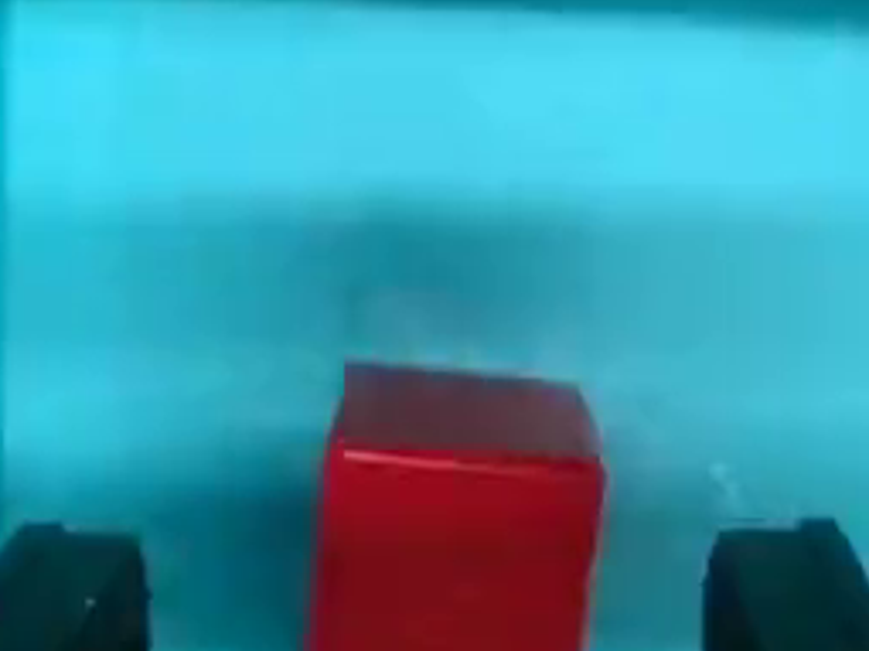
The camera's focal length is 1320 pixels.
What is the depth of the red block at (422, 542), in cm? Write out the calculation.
Physical size ≈ 4.4 cm
Edge pixels: (314, 531), (596, 560)
Size in the image = √((596 - 314)² + (560 - 531)²) = 283 px
Distance = focal length × physical size / size in the image = 1320 × 4.4 / 283 = 20.5 cm
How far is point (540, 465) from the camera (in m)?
0.204
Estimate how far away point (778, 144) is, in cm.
27.3
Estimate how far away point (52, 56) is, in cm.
26.7
